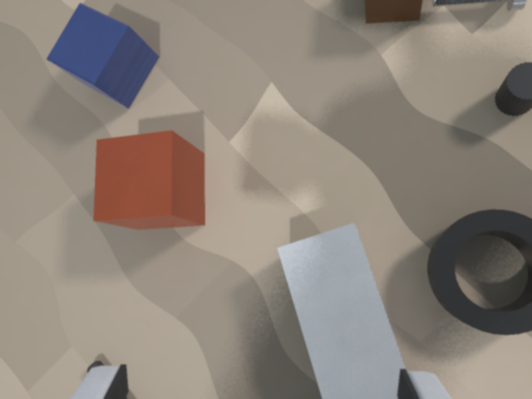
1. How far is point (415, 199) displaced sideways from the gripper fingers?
Roughly 7.0 cm right for point (415, 199).
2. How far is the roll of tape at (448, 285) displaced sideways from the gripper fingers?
Roughly 7.4 cm right for the roll of tape at (448, 285).
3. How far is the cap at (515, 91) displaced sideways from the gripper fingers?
Roughly 10.5 cm right for the cap at (515, 91).
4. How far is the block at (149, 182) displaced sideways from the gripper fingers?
Roughly 5.2 cm left for the block at (149, 182).
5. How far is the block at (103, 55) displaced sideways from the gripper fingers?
Roughly 8.2 cm left for the block at (103, 55).
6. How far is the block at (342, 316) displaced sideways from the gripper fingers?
Roughly 3.1 cm right for the block at (342, 316).
